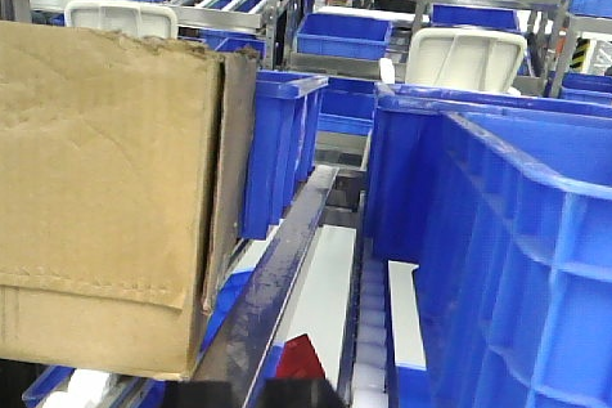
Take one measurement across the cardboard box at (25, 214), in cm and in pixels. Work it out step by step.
Actual size ≈ 19.5 cm
Edges: (10, 356), (47, 27)
Size in pixels = sqrt((47 - 10)^2 + (356 - 27)^2) = 331 px
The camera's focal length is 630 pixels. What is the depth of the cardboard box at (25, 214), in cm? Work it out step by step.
Depth = focal length * actual size / size in pixels = 630 * 19.5 / 331 = 37.1 cm
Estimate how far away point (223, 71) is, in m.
0.339
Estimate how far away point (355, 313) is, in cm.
55.3
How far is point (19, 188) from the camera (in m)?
0.352
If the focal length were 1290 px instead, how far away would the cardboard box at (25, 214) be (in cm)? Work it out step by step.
Depth = focal length * actual size / size in pixels = 1290 * 19.5 / 331 = 76.0 cm
